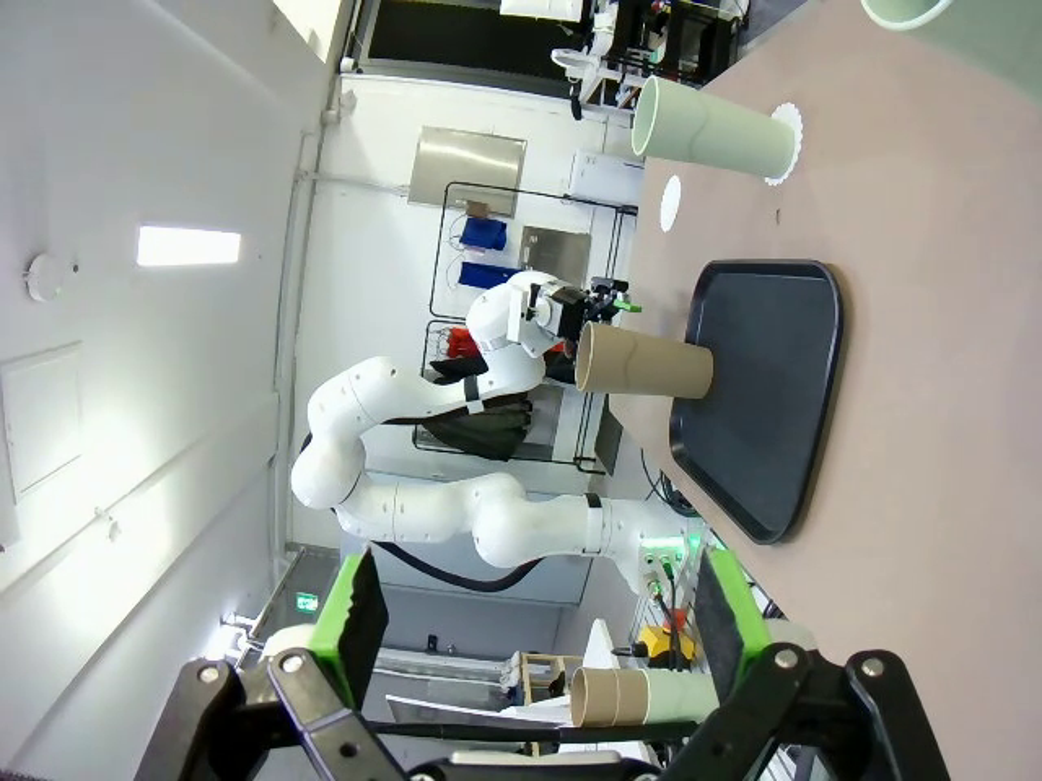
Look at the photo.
**Question:** Hit the tray near (769, 318) sideways toward the nearest side edge of the frame. Which way is that, left or right?
**Answer:** right

**Question:** Does hugging the right side of the frame give less or more clearance from the tray near (769, 318) than hugging the left side?
**Answer:** less

